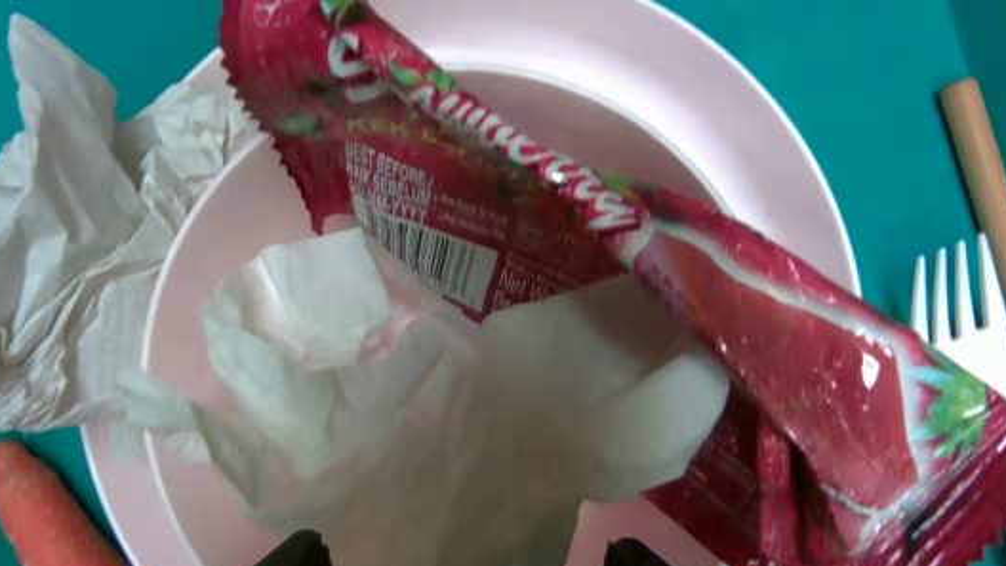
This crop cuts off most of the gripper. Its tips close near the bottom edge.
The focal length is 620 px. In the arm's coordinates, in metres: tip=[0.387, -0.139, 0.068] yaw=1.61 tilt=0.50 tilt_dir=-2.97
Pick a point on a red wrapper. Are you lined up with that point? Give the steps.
Red wrapper: pixel (871, 464)
Going straight down, the gripper lands at: (484, 484)
Error right in the picture ≈ 0.056 m
Error up in the picture ≈ 0.018 m
Picture right, in the arm's axes = (cos(yaw), sin(yaw)) = (cos(1.61), sin(1.61)) = (-0.039, 0.999)
Picture up, in the arm's axes = (-sin(yaw), cos(yaw)) = (-0.999, -0.039)
Move = error right * picture right + error up * picture up = 0.056 * (-0.039, 0.999) + 0.018 * (-0.999, -0.039) = (-0.020, 0.055) m
Goal = tip + move = (0.387, -0.139) + (-0.020, 0.055) = (0.367, -0.084) m
Distance to move = sqrt((-0.020)^2 + 0.055^2) = 0.059 m
Lined up (within 0.02 m)? 0.059 >= 0.02, so no
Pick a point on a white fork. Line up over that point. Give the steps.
White fork: pixel (982, 349)
Going straight down, the gripper lands at: (484, 484)
Error right in the picture ≈ 0.124 m
Error up in the picture ≈ 0.036 m
Picture right, in the arm's axes = (cos(yaw), sin(yaw)) = (cos(1.61), sin(1.61)) = (-0.039, 0.999)
Picture up, in the arm's axes = (-sin(yaw), cos(yaw)) = (-0.999, -0.039)
Move = error right * picture right + error up * picture up = 0.124 * (-0.039, 0.999) + 0.036 * (-0.999, -0.039) = (-0.041, 0.122) m
Goal = tip + move = (0.387, -0.139) + (-0.041, 0.122) = (0.346, -0.017) m
Distance to move = sqrt((-0.041)^2 + 0.122^2) = 0.129 m
Lined up before the move (within 0.02 m)? 0.129 >= 0.02, so no
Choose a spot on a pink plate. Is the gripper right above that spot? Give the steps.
Pink plate: pixel (563, 58)
Going straight down, the gripper lands at: (484, 484)
Error right in the picture ≈ 0.019 m
Error up in the picture ≈ 0.107 m
Picture right, in the arm's axes = (cos(yaw), sin(yaw)) = (cos(1.61), sin(1.61)) = (-0.039, 0.999)
Picture up, in the arm's axes = (-sin(yaw), cos(yaw)) = (-0.999, -0.039)
Move = error right * picture right + error up * picture up = 0.019 * (-0.039, 0.999) + 0.107 * (-0.999, -0.039) = (-0.108, 0.015) m
Goal = tip + move = (0.387, -0.139) + (-0.108, 0.015) = (0.279, -0.124) m
Distance to move = sqrt((-0.108)^2 + 0.015^2) = 0.109 m
Lined up (within 0.02 m)? 0.109 >= 0.02, so no
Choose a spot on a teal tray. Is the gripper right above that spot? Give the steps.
Teal tray: pixel (854, 60)
Going straight down, the gripper lands at: (484, 484)
Error right in the picture ≈ 0.095 m
Error up in the picture ≈ 0.110 m
Picture right, in the arm's axes = (cos(yaw), sin(yaw)) = (cos(1.61), sin(1.61)) = (-0.039, 0.999)
Picture up, in the arm's axes = (-sin(yaw), cos(yaw)) = (-0.999, -0.039)
Move = error right * picture right + error up * picture up = 0.095 * (-0.039, 0.999) + 0.110 * (-0.999, -0.039) = (-0.114, 0.091) m
Goal = tip + move = (0.387, -0.139) + (-0.114, 0.091) = (0.273, -0.048) m
Distance to move = sqrt((-0.114)^2 + 0.091^2) = 0.146 m
Lined up (within 0.02 m)? 0.146 >= 0.02, so no
